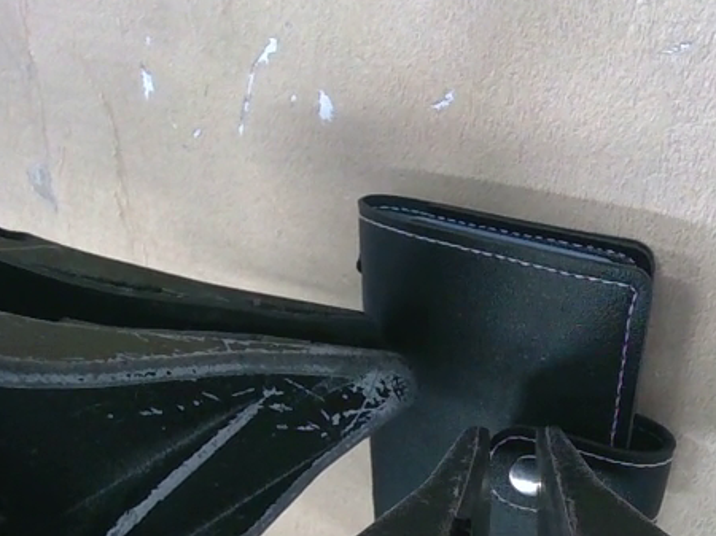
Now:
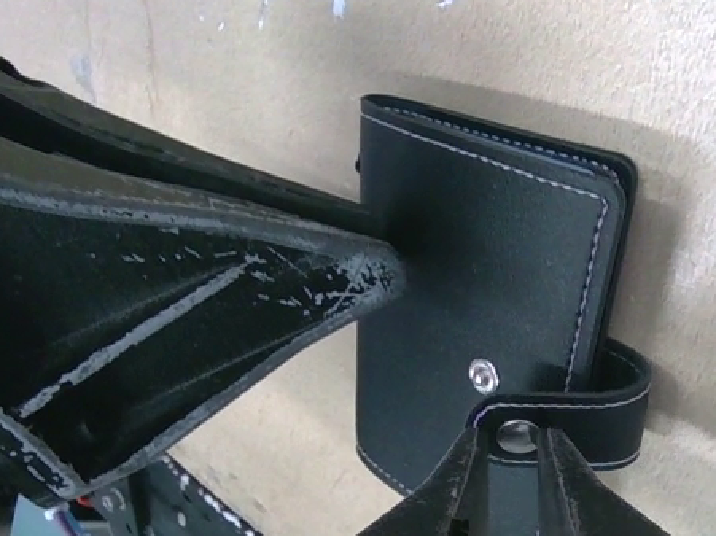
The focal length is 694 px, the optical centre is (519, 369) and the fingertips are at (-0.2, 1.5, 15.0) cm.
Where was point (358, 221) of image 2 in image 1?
[361, 330]
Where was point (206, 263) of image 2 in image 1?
[224, 404]
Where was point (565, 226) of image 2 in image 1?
[584, 313]
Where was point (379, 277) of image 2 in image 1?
[393, 389]
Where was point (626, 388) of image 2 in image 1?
[649, 453]
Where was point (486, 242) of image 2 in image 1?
[502, 335]
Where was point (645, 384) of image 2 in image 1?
[670, 452]
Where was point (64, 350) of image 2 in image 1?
[85, 516]
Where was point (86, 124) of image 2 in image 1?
[80, 274]
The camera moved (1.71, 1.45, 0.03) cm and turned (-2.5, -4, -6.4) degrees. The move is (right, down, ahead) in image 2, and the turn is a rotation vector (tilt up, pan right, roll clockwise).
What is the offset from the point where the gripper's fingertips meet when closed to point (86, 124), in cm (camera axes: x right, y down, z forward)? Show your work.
Same point in image 1: (80, 274)
Lens distortion: small
Corrected for the turn = (80, 274) rotated by (2.5, 4, 6.4) degrees = (156, 203)
Disparity in y = 203 - 124 = 79 px
Pixels from centre = 203 - 369 = -166 px
Depth = (focal length * move down - pixels from centre * move ahead) / disparity = (694 * 1.45 - (-166) * 0.03) / 79 = (1006.3 - (-4.98)) / 79 = 1011.28 / 79 = 12.8 cm
Right of the camera = (x - centre x) * depth / focal length = (86 - 519) * 12.8 / 694 = -8.0 cm
Down from the camera = (y - centre y) * depth / focal length = (124 - 369) * 12.8 / 694 = -4.5 cm
From the fingertips = (right, down, depth) - fingertips = (-8.0, -4.5, 12.8) - (-0.2, 1.5, 15.0) = (-7.8, -6.0, -2.2) cm
Is that point where the fingertips would close? no
